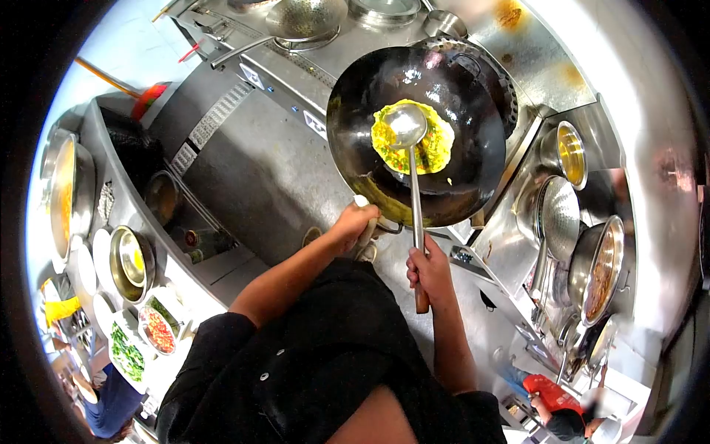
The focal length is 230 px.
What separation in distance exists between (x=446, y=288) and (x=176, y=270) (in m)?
0.808

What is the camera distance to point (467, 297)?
5.378ft

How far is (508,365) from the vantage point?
177.4 centimetres

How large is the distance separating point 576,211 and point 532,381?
172.2 cm

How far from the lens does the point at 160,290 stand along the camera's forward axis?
515 millimetres

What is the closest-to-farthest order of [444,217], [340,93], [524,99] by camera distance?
[340,93]
[444,217]
[524,99]

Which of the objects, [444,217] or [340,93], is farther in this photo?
[444,217]

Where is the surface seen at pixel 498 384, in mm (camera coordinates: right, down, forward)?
(1400, 1651, 1852)

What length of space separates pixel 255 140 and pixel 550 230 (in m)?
1.693

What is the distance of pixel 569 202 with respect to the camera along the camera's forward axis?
632mm

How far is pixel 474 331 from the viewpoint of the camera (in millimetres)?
1768

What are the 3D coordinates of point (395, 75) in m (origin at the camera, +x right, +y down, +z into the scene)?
(0.063, -0.438, 0.506)

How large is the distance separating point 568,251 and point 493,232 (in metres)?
0.341

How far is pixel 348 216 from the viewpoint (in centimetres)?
42.4

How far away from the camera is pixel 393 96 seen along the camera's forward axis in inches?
22.16

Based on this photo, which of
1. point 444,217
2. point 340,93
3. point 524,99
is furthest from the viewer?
point 524,99

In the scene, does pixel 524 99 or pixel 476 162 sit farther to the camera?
pixel 524 99

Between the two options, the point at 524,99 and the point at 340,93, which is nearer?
the point at 340,93

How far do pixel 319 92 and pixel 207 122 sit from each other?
3.928 feet

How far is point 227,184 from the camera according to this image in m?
1.253

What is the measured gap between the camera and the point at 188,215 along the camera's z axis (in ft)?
3.266

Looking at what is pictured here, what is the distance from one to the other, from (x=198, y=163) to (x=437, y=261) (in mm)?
1635

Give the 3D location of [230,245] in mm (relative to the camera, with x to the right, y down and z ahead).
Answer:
(-773, 49, 1068)
